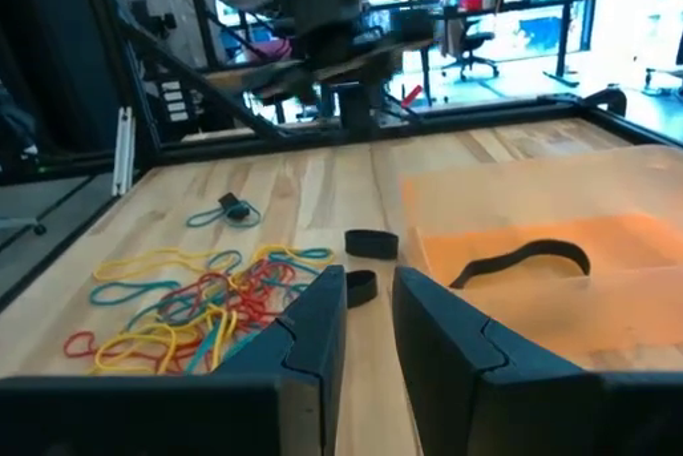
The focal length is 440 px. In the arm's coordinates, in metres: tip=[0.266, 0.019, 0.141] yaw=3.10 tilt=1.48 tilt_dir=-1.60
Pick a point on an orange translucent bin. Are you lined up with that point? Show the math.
Orange translucent bin: pixel (661, 212)
Where the gripper would land if lowered straight down: below the image
Error right in the image ≈ 0.272 m
Error up in the image ≈ 0.276 m
Image right, in the arm's axes = (cos(yaw), sin(yaw)) = (cos(3.10), sin(3.10)) = (-0.999, 0.042)
Image up, in the arm's axes = (-sin(yaw), cos(yaw)) = (-0.042, -0.999)
Move = error right * image right + error up * image up = 0.272 * (-0.999, 0.042) + 0.276 * (-0.042, -0.999) = (-0.283, -0.264) m
Goal = tip + move = (0.266, 0.019) + (-0.283, -0.264) = (-0.017, -0.245) m
Distance to move = sqrt((-0.283)^2 + (-0.264)^2) = 0.387 m
Lined up (within 0.02 m)? 0.387 >= 0.02, so no
